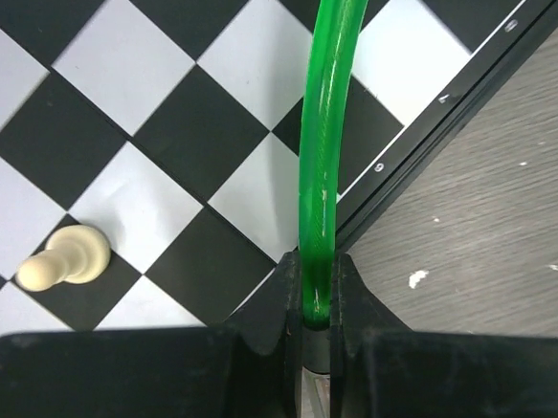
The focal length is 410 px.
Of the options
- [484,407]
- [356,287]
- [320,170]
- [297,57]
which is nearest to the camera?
[484,407]

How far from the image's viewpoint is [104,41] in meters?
0.152

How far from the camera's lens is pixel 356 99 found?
5.91 inches

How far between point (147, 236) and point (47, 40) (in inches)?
3.00

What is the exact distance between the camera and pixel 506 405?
29 mm

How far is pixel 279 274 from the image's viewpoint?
120 mm

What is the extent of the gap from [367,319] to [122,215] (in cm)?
10.9

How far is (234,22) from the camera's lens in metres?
0.149

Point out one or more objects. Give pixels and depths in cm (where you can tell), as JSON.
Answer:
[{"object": "chessboard", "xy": [155, 128], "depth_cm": 15.5}, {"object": "green cable", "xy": [323, 128]}, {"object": "pale pawn", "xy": [64, 257], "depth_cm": 14.3}]

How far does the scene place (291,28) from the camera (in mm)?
148

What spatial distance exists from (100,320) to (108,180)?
0.179 ft

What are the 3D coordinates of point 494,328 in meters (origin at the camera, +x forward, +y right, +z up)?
(0.179, 0.099, -0.055)

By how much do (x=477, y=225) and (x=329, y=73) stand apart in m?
0.103

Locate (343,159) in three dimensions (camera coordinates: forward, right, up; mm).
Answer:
(153, 24, 19)

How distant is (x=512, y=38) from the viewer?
0.144 m

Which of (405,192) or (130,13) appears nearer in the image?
(130,13)

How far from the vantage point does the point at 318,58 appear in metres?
0.118

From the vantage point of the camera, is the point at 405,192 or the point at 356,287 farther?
the point at 405,192
